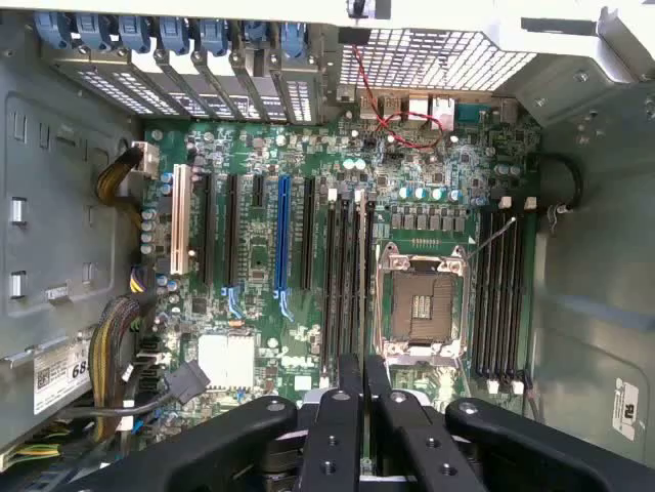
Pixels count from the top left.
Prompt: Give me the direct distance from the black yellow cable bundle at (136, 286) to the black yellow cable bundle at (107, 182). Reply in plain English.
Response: distance from the black yellow cable bundle at (136, 286) to the black yellow cable bundle at (107, 182) is roughly 7.7 cm

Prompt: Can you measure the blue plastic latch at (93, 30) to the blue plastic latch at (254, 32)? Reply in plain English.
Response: The blue plastic latch at (254, 32) lies at a distance from the blue plastic latch at (93, 30) of about 7.9 cm.

